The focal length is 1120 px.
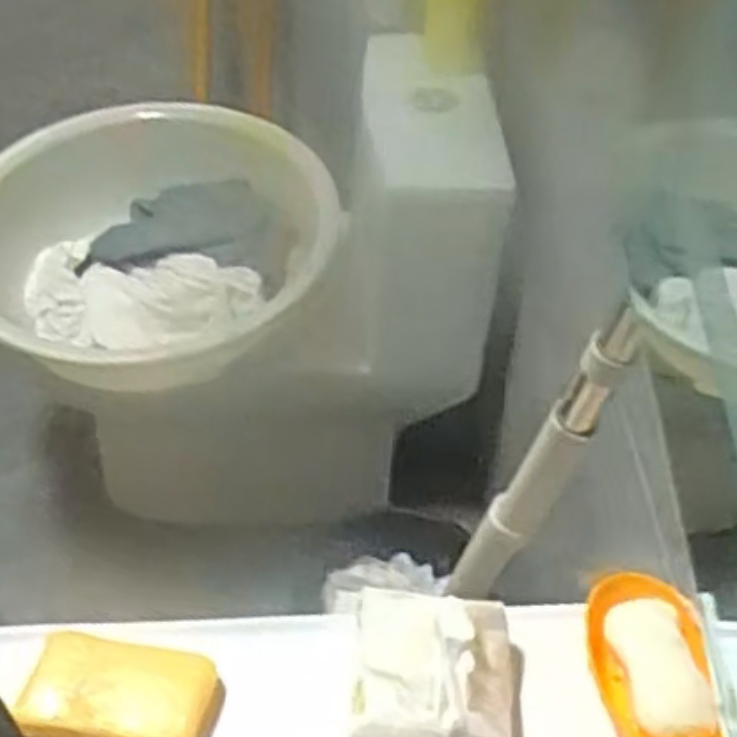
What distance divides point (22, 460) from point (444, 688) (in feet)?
4.39

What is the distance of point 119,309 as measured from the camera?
1359 millimetres

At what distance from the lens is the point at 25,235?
4.685 ft

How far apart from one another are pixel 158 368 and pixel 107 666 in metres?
0.64

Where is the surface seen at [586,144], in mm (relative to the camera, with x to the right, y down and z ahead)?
(305, -312, 1559)

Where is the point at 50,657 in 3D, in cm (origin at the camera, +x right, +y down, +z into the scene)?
(-18.7, 17.0, 66.3)

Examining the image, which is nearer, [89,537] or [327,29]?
[327,29]

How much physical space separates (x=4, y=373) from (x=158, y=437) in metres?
0.29

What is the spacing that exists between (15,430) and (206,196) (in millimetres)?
594

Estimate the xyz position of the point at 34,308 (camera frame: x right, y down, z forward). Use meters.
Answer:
(-0.405, -0.073, 1.375)

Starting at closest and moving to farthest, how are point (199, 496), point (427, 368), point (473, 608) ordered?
point (473, 608) < point (427, 368) < point (199, 496)

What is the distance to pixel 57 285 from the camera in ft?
4.55

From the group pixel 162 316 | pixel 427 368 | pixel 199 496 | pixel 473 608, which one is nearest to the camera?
pixel 473 608

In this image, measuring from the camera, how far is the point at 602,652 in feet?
2.16

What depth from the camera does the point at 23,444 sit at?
5.982 feet

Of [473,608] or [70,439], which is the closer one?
[473,608]

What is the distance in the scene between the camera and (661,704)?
642 millimetres

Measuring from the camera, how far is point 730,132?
1423 mm

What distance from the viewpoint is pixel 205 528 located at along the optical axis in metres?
1.72

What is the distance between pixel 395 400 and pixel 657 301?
37.7 cm

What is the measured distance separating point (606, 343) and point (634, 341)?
0.64 inches

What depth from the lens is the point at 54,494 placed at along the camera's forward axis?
71.24 inches

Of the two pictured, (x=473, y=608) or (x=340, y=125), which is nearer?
(x=473, y=608)
